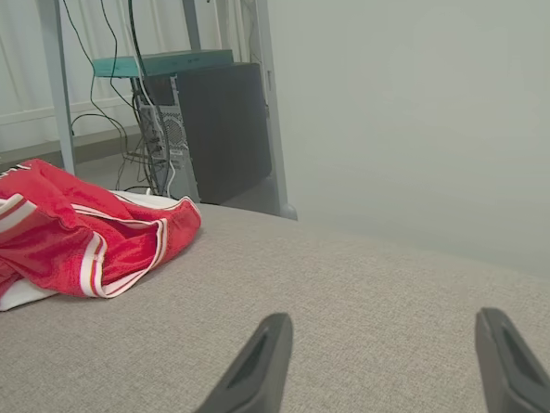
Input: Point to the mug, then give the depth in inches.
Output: not in view
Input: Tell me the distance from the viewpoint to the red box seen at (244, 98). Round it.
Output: no red box in this image
Input: Depth estimate for the garment seen at (25, 238), please. Round it.
Output: 17 inches
